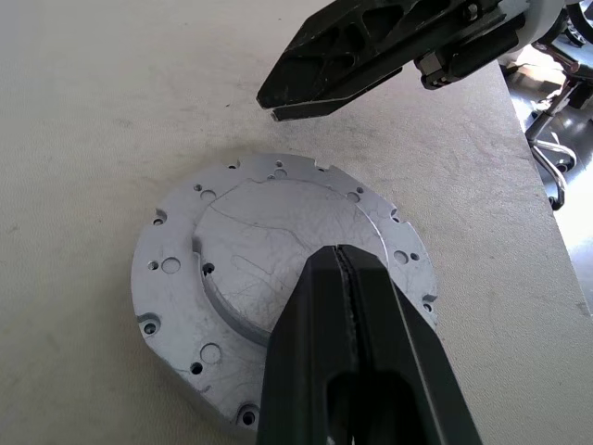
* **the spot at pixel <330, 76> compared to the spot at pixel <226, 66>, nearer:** the spot at pixel <330, 76>
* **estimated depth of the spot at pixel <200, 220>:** 112 millimeters
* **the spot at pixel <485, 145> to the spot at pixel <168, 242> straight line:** 232 millimeters
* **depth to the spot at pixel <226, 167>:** 132 millimeters
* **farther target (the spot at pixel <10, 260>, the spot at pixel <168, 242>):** the spot at pixel <10, 260>
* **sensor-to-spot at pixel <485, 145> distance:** 253 millimeters
